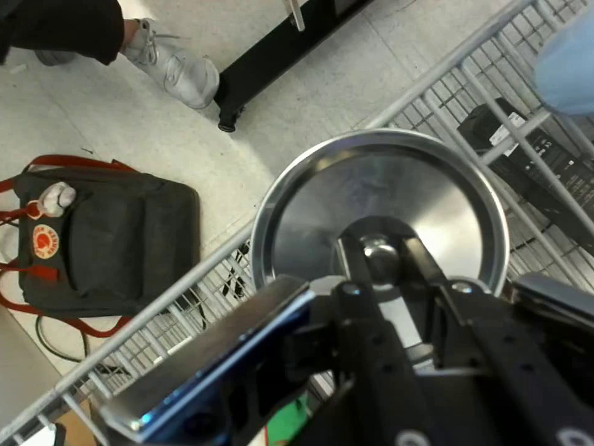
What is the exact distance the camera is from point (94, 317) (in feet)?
3.158

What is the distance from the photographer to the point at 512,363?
0.088m

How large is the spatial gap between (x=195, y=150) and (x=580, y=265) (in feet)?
2.501

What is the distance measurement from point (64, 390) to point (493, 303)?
0.247m

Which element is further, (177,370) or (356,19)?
(356,19)

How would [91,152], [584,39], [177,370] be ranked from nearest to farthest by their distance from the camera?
1. [177,370]
2. [584,39]
3. [91,152]

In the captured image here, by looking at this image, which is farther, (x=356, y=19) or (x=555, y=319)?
(x=356, y=19)

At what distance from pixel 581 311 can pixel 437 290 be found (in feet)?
0.114

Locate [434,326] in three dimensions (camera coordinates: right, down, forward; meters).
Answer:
(0.035, 0.026, 0.114)

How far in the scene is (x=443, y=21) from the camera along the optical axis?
859 millimetres

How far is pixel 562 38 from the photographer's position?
16.5 cm

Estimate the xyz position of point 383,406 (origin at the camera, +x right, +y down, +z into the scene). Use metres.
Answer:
(0.015, 0.031, 0.076)

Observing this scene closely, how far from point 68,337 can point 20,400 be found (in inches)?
6.02

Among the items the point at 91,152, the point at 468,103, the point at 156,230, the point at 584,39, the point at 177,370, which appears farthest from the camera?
the point at 91,152

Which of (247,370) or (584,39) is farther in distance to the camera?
(584,39)

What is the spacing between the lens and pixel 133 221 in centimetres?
85.6

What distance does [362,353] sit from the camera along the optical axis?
0.095 metres

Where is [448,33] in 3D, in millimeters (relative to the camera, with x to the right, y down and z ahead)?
(289, -361, 860)

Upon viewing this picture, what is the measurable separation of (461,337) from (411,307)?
0.022 meters

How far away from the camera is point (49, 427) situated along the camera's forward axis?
0.253 m

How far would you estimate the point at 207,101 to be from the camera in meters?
0.848

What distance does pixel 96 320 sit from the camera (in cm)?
103.2

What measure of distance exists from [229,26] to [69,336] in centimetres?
78.0
